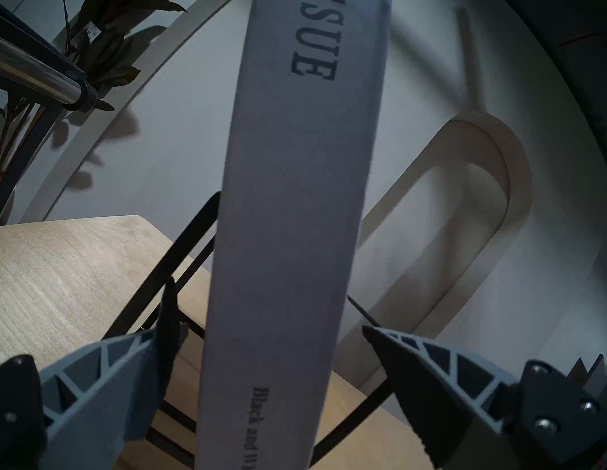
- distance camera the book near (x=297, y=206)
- around 2.7 in
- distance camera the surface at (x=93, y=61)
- around 39.0 in
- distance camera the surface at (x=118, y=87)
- around 44.8 in
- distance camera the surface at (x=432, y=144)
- around 62.8 in
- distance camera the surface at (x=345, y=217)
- around 2.8 in
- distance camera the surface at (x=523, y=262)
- around 61.5 in
